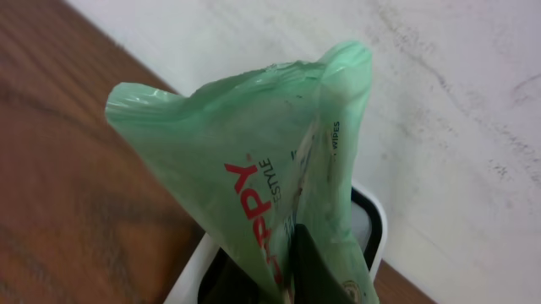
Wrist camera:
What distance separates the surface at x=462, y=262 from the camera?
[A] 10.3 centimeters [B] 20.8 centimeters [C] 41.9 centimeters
[B]
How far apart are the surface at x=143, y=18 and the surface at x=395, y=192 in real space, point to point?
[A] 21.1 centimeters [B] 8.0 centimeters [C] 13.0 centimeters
[A]
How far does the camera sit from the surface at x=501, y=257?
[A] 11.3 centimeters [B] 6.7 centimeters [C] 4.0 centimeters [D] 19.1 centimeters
[D]
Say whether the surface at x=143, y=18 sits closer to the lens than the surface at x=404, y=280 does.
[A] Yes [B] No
[A]
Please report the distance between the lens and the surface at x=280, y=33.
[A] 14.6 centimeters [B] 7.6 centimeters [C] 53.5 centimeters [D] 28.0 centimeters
[A]
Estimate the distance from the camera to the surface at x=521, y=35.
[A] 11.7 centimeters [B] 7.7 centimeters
[A]
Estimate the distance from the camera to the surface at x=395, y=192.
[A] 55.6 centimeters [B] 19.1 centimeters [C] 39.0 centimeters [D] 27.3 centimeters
[B]
